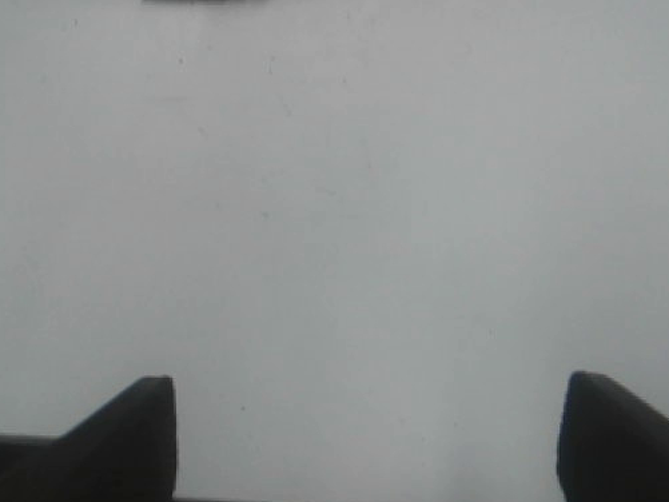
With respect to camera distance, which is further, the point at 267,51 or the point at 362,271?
the point at 267,51

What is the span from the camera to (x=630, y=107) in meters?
0.458

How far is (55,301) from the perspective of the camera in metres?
0.407

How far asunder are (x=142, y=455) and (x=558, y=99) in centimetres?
43.0

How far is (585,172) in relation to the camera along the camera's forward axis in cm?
42.9

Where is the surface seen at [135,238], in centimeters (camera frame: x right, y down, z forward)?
(-12.4, -0.8, 42.7)

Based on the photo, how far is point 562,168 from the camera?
17.01 inches

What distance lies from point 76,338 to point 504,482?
249mm

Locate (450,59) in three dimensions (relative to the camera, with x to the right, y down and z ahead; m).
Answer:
(0.086, -0.142, 0.493)

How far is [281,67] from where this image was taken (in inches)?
19.60

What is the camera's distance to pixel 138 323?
1.298 feet

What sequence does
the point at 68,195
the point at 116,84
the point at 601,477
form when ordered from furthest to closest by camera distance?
the point at 116,84 → the point at 68,195 → the point at 601,477

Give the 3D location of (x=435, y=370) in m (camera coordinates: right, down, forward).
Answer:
(0.056, 0.066, 0.367)

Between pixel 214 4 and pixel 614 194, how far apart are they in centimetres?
33.8

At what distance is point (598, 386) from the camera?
0.108 meters

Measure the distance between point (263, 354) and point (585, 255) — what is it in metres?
0.201

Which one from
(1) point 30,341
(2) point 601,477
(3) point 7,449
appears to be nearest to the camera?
(2) point 601,477

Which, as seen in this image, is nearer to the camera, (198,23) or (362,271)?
(362,271)

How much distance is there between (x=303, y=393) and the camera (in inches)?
14.42

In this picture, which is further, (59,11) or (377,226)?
(59,11)

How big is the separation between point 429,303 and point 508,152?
0.127 m

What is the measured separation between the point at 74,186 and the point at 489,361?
29.0 centimetres

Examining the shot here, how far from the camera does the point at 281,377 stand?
1.220 ft
